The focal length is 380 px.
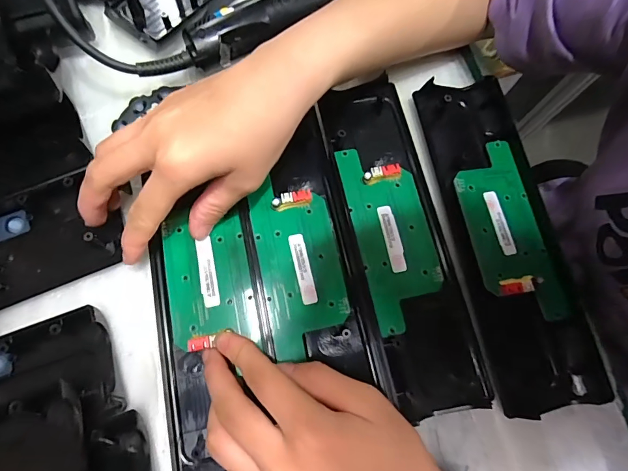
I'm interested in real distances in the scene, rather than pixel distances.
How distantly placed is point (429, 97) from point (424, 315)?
175mm

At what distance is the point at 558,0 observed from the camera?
247 mm

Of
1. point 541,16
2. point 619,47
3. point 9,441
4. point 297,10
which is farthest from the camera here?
point 297,10

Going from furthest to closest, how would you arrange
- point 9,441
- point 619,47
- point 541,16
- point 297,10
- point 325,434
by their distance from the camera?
point 297,10 > point 541,16 > point 619,47 > point 9,441 > point 325,434

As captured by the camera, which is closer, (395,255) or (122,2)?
(395,255)

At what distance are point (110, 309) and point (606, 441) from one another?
1.121 feet

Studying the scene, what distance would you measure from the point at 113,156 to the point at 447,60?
0.28 meters

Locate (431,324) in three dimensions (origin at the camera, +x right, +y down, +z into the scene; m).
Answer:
(0.084, 0.064, 0.270)

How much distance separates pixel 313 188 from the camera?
0.931 feet

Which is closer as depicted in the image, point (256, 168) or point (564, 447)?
point (256, 168)

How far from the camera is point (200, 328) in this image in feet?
0.80

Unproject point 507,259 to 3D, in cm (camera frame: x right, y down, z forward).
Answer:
(13.7, 1.7, 26.9)

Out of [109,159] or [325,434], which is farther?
[109,159]

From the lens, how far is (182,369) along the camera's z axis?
0.24 m

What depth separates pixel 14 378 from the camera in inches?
9.30

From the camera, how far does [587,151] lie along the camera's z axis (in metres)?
1.01

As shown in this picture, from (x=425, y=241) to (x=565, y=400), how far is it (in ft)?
0.44

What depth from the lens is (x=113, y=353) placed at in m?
0.25

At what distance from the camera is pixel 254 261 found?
261 millimetres

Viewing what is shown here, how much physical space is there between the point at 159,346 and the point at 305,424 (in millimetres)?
120

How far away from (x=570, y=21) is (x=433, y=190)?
13.8 centimetres

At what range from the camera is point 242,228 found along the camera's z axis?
0.871ft

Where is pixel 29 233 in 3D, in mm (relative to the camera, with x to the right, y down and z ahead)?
(-197, -1, 262)
